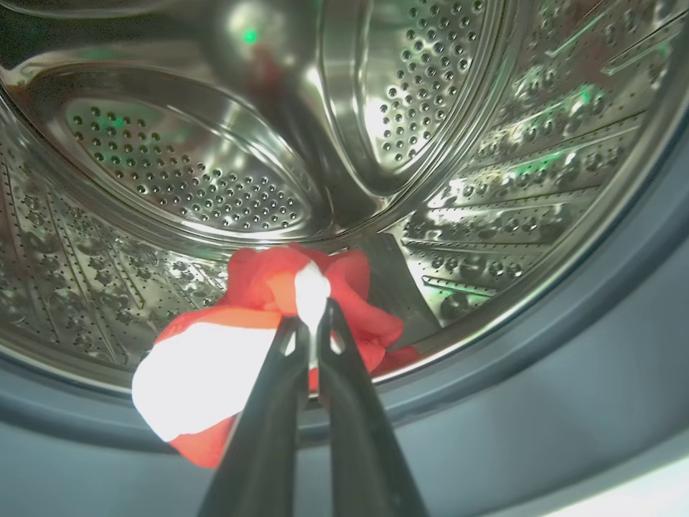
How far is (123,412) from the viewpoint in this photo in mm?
196

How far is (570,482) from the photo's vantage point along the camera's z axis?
0.142 meters

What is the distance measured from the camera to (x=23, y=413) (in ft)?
0.525

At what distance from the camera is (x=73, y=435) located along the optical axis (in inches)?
6.75

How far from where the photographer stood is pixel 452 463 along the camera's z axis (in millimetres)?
176

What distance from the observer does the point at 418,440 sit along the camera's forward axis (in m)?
0.191

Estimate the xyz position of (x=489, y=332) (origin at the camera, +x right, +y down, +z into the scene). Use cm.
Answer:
(7.5, 3.9, 19.4)

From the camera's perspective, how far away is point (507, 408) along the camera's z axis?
0.173 meters

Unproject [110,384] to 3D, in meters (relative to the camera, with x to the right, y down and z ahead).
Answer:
(-0.143, 0.077, 0.203)

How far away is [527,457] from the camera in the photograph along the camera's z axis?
0.513ft

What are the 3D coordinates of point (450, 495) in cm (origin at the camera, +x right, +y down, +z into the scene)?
(4.9, 10.9, 16.9)

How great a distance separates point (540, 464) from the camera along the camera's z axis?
0.498ft

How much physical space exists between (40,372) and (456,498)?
8.87 inches

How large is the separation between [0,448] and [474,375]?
0.229 metres
